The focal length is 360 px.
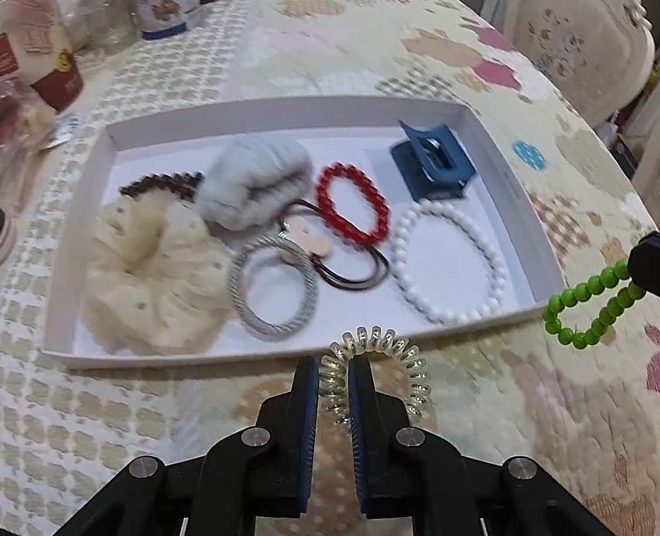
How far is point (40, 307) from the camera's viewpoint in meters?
0.20

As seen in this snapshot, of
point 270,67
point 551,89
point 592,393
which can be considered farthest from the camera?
point 551,89

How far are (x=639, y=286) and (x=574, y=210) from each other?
0.23 meters

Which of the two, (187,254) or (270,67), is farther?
(270,67)

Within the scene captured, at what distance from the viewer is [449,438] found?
7.37 inches

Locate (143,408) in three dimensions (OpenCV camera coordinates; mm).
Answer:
(-110, 82, 183)

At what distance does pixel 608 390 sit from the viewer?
0.668ft

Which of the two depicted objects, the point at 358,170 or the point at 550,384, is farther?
the point at 358,170

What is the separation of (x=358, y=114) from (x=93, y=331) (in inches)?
10.59

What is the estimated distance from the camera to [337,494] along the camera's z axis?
0.554 ft

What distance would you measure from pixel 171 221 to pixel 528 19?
1021 millimetres

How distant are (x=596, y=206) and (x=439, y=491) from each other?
1.207 feet

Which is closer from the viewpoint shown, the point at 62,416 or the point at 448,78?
the point at 62,416

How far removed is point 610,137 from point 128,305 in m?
1.80

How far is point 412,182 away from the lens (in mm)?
273

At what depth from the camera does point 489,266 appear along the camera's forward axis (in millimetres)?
248

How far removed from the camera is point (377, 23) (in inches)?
18.14

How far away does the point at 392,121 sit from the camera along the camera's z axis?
31.3cm

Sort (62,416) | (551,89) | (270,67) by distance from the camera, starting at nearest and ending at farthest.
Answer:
(62,416) < (270,67) < (551,89)

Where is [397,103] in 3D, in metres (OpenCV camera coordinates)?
(0.061, -0.148, 0.299)

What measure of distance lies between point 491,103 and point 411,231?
244 millimetres

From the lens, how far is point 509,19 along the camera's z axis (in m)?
0.76

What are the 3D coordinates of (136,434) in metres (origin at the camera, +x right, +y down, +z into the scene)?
(-0.114, 0.096, 0.175)
